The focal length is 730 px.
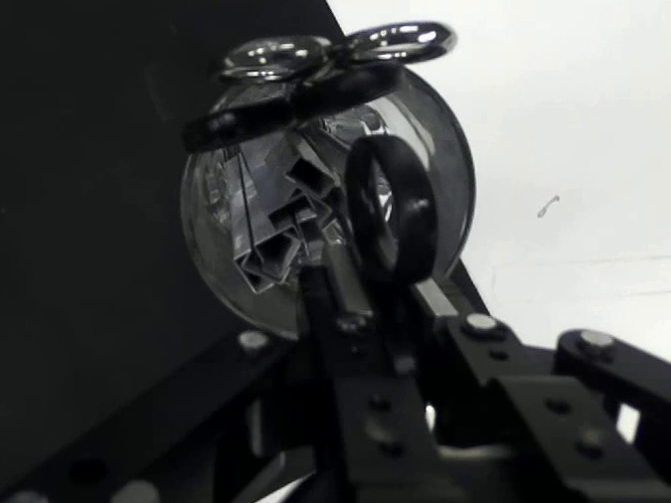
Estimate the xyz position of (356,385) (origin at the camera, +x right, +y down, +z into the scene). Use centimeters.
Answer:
(0.3, 1.9, 10.7)

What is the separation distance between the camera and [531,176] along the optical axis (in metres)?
0.349

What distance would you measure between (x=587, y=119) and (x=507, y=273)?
0.264 ft

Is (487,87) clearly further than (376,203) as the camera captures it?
Yes

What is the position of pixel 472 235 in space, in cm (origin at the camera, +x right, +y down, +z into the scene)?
(6.4, -0.8, 35.2)

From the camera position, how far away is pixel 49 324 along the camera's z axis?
1.046ft

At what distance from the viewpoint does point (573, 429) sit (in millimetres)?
101

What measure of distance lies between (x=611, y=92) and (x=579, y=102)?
16 millimetres

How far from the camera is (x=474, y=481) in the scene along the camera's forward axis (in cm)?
9.6

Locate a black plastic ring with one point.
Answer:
(417,221)

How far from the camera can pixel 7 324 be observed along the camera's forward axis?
0.315m

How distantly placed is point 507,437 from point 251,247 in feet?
0.346

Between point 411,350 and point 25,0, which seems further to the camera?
point 25,0

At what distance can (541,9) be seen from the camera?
0.329m

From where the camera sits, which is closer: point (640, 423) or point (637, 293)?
point (640, 423)

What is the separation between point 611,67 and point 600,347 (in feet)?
0.815

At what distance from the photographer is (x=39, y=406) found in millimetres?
328

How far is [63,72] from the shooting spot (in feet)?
0.959
